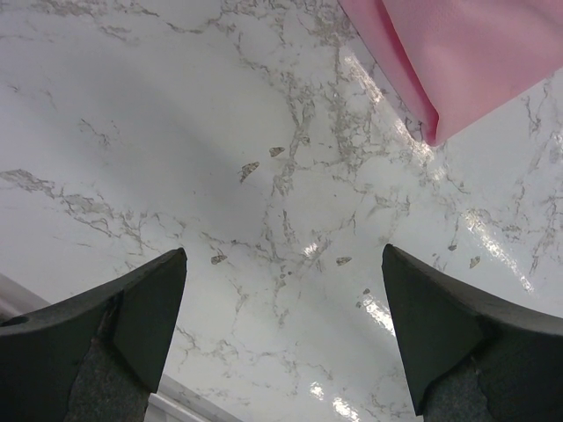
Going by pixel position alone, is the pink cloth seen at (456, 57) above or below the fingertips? above
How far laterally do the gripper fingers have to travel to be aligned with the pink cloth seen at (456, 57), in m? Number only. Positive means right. 0.089
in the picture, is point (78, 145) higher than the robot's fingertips yes
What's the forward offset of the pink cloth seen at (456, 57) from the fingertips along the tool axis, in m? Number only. 0.092
